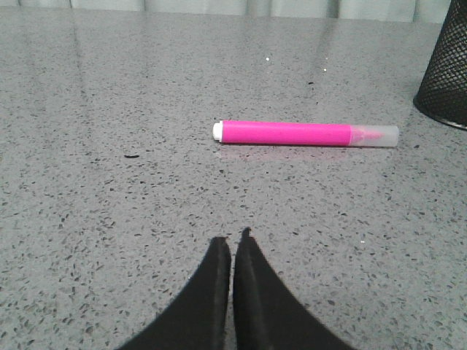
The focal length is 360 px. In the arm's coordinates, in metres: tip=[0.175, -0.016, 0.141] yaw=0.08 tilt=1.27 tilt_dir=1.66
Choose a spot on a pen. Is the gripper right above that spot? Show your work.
Pen: pixel (306, 134)
Going straight down, the gripper lands at: (231, 331)
Error right in the picture ≈ 0.052 m
Error up in the picture ≈ 0.138 m
Picture right, in the arm's axes = (cos(yaw), sin(yaw)) = (cos(0.08), sin(0.08)) = (0.997, 0.080)
Picture up, in the arm's axes = (-sin(yaw), cos(yaw)) = (-0.080, 0.997)
Move = error right · picture right + error up · picture up = 0.052 · (0.997, 0.080) + 0.138 · (-0.080, 0.997) = (0.041, 0.142) m
New position = tip + move = (0.175, -0.016) + (0.041, 0.142) = (0.216, 0.126) m
Length of the move = √(0.041² + 0.142²) = 0.148 m
Lined up (within 0.02 m)? 0.148 ≥ 0.02, so no
